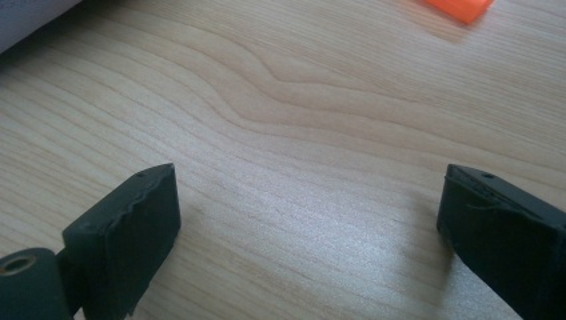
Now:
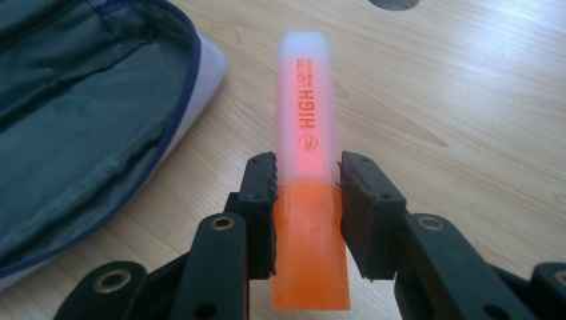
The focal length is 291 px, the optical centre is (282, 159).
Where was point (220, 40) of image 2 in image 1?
out of view
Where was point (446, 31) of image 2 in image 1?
out of view
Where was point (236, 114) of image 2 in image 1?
out of view
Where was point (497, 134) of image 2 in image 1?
out of view
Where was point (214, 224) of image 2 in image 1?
on the gripper
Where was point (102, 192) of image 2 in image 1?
out of view
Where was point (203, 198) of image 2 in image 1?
out of view
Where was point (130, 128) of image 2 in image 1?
out of view
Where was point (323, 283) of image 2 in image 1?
out of view
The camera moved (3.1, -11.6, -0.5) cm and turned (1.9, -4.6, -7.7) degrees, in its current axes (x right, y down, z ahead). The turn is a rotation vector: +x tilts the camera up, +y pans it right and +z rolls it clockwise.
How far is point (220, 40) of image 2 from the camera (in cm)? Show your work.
Same point in image 1: out of view, so can't triangulate
Depth by eye: about 23.8 cm
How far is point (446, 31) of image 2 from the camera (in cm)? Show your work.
Same point in image 1: out of view, so can't triangulate
Depth by eye: about 24.0 cm
